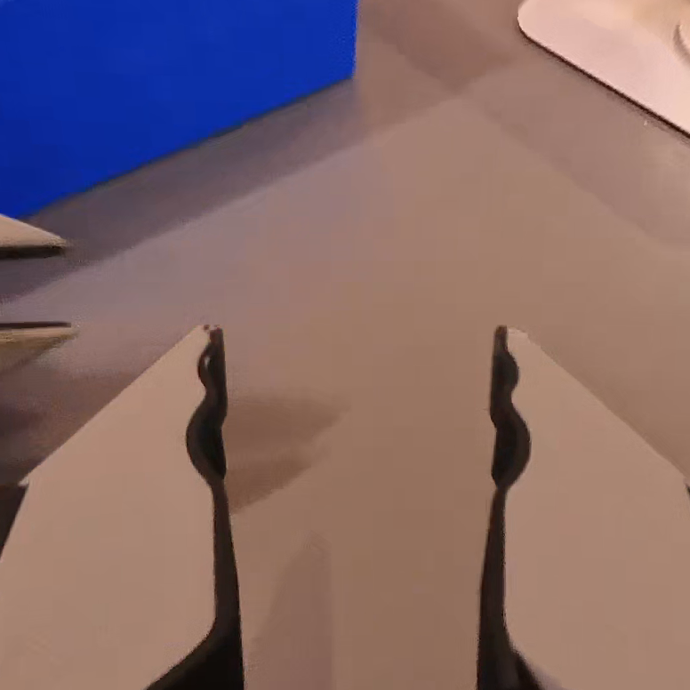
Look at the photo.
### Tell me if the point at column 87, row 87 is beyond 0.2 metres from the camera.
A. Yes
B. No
A.

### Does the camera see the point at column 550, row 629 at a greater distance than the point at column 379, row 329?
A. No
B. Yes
A.

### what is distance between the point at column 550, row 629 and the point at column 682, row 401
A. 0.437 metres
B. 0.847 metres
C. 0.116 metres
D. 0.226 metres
D.

